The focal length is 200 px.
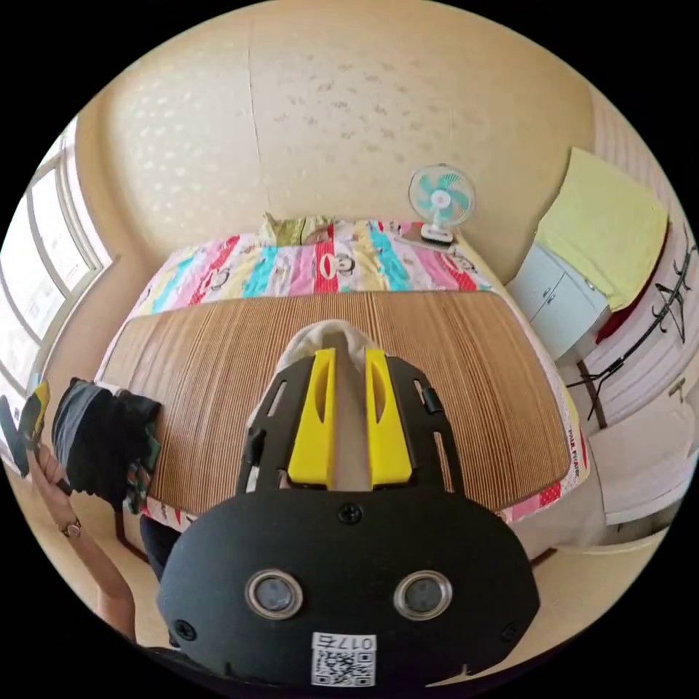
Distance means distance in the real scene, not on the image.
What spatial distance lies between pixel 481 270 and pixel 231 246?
1.675 m

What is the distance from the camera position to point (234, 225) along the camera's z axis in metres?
1.256

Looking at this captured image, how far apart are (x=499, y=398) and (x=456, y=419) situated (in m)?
0.189

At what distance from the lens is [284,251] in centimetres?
114.0

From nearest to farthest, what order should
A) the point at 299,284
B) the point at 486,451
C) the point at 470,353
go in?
the point at 486,451 < the point at 470,353 < the point at 299,284

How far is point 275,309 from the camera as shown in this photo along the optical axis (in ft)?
2.681

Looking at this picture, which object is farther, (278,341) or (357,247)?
(357,247)

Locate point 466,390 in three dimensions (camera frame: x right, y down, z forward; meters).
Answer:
(0.374, 0.109, 0.588)

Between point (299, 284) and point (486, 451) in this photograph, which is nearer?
point (486, 451)

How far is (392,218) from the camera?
134.0 cm

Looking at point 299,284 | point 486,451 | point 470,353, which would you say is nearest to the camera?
point 486,451

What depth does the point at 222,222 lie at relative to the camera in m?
1.214

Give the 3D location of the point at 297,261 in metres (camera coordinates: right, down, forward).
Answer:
(-0.294, -0.534, 1.064)

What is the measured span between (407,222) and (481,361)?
128.2 cm

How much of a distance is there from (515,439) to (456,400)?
24.1 centimetres

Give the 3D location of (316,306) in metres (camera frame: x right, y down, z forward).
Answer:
(-0.138, -0.209, 0.827)

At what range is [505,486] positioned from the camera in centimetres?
40.7

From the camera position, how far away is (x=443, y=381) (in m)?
0.613

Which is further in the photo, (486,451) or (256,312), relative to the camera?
(256,312)

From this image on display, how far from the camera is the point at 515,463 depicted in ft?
1.439

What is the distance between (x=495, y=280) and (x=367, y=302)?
0.772m

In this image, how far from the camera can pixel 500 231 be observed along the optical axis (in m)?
1.287

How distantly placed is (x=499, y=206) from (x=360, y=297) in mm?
1541
